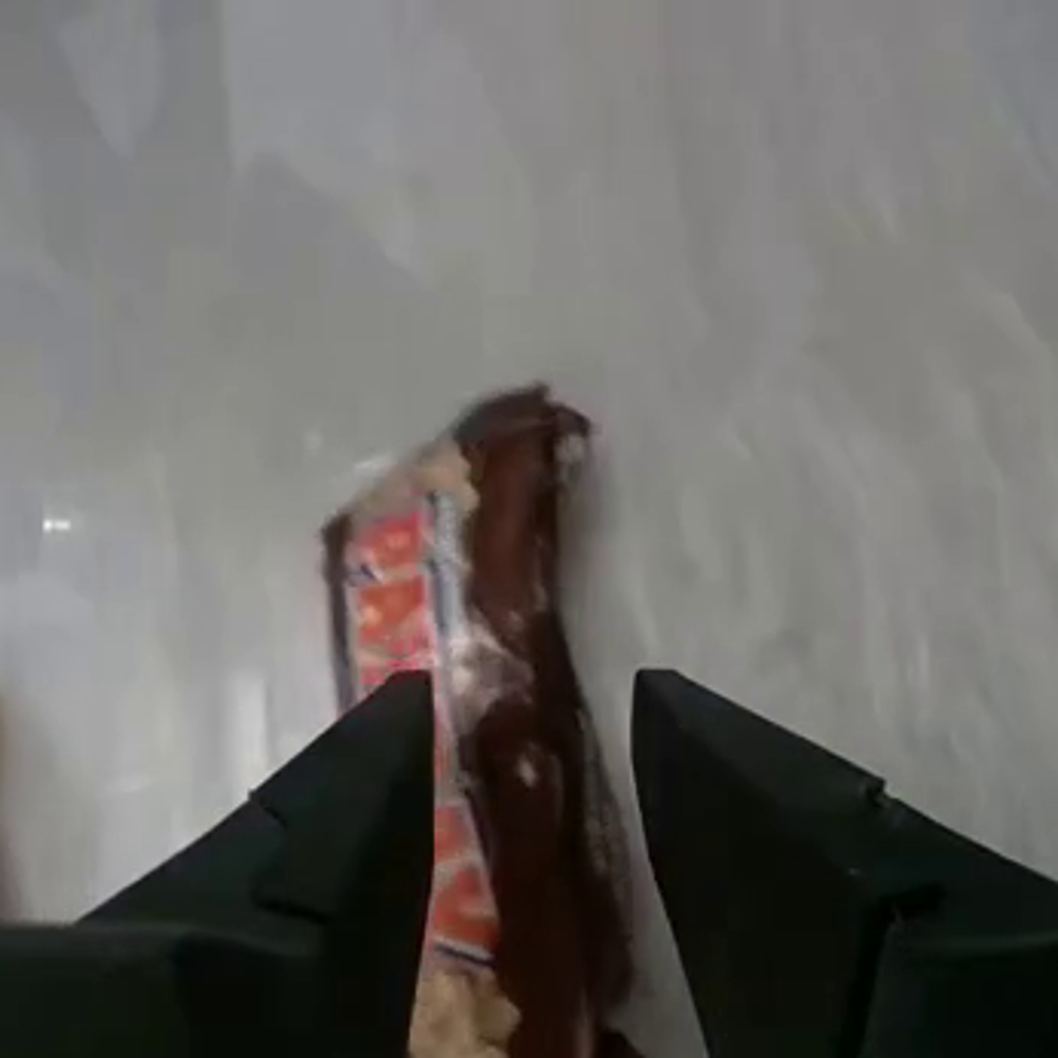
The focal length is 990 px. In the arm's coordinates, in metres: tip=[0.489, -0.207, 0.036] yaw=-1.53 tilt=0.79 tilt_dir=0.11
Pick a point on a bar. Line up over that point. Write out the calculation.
Bar: at (503, 655)
Going straight down, the gripper lands at: (534, 801)
Offset right in the picture: about -0.003 m
Offset up in the picture: about 0.022 m
Picture right, in the arm's axes = (cos(yaw), sin(yaw)) = (cos(-1.53), sin(-1.53)) = (0.041, -0.999)
Picture up, in the arm's axes = (-sin(yaw), cos(yaw)) = (0.999, 0.041)
Move = offset right * picture right + offset up * picture up = -0.003 * (0.041, -0.999) + 0.022 * (0.999, 0.041) = (0.022, 0.004) m
New position = tip + move = (0.489, -0.207) + (0.022, 0.004) = (0.511, -0.203) m
Distance to move = sqrt(0.022^2 + 0.004^2) = 0.022 m
Lined up before moving (within 0.02 m)? 0.022 >= 0.02, so no
